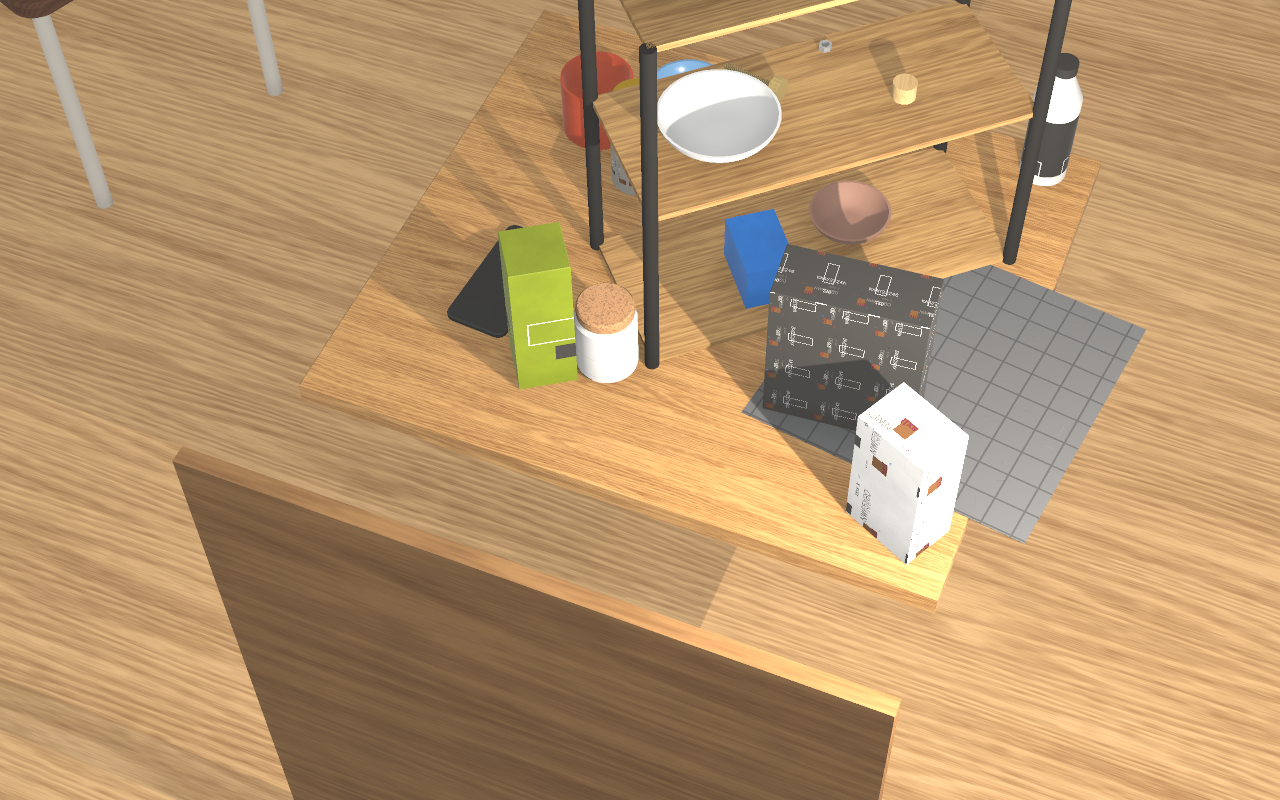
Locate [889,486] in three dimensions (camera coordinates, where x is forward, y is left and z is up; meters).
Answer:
(1.935, -0.251, -0.087)

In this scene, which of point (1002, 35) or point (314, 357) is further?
point (1002, 35)

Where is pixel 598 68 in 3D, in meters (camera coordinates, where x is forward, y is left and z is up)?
(2.376, 0.051, 0.409)

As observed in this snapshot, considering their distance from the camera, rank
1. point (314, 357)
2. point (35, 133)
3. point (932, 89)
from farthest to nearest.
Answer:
point (35, 133) → point (314, 357) → point (932, 89)

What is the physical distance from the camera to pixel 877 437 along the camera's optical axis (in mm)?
1899

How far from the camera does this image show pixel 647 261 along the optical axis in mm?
2016

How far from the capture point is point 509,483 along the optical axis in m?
2.965

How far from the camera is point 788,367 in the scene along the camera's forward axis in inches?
80.87

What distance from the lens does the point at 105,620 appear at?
282.7 cm

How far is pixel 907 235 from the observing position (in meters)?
2.267

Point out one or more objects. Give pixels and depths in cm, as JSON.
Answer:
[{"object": "box", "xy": [845, 335], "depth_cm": 198.4}, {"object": "block", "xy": [754, 254], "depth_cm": 217.2}]

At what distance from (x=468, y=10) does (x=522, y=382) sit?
1.653m

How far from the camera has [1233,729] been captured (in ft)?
8.847

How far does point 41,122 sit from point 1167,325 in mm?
1993

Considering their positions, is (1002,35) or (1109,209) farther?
(1002,35)

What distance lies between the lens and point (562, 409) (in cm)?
212.9

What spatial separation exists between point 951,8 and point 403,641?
3.041 ft

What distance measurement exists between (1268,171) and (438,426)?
184.2cm
